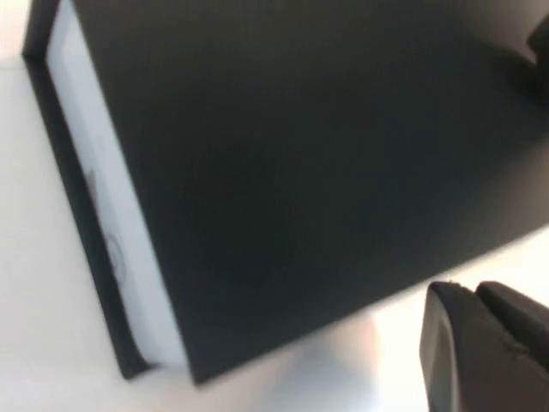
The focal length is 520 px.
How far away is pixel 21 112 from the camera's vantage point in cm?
11.1

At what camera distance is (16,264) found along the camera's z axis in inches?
4.06

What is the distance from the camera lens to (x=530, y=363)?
79 mm

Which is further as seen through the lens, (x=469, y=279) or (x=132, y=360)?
(x=469, y=279)

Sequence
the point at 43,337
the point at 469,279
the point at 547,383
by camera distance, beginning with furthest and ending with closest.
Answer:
the point at 469,279, the point at 43,337, the point at 547,383

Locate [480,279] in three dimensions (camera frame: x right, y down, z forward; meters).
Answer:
(0.063, 0.020, 0.158)

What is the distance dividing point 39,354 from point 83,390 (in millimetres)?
11

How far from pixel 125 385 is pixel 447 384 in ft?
0.205

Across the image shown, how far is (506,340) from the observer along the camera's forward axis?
8.6 cm

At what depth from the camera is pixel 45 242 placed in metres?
0.106

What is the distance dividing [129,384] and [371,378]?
0.060 m

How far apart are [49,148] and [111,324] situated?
0.040 metres

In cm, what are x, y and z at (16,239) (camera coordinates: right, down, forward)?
(-5.1, 0.5, 10.4)

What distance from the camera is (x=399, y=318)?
5.54 inches

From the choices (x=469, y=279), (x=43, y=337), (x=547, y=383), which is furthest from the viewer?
(x=469, y=279)

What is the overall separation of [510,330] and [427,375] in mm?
27

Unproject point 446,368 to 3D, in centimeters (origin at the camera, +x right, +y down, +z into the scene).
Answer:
(3.2, 2.8, 9.5)

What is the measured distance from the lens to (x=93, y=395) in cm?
10.2

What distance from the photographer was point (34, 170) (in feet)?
0.358

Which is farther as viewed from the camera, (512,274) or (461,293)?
(512,274)

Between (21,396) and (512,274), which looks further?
(512,274)

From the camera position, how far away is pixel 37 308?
4.04 inches
